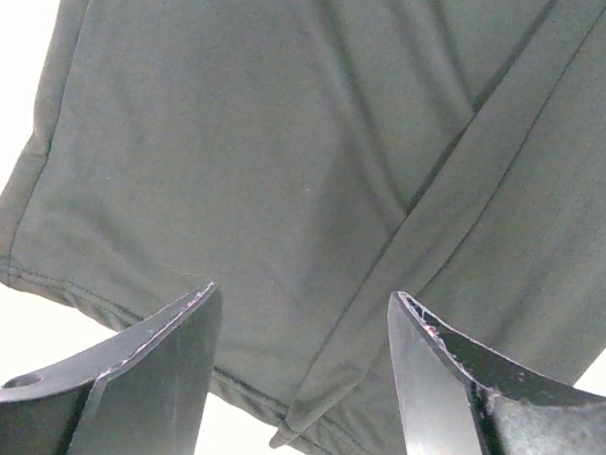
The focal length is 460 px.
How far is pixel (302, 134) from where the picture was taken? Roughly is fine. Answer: Roughly 10 inches.
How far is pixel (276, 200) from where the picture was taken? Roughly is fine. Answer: Roughly 10 inches.
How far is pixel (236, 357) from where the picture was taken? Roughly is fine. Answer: Roughly 11 inches.
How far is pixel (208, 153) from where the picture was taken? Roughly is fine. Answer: Roughly 10 inches.
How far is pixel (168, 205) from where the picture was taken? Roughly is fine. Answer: Roughly 10 inches.
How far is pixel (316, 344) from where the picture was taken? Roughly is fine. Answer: Roughly 10 inches.
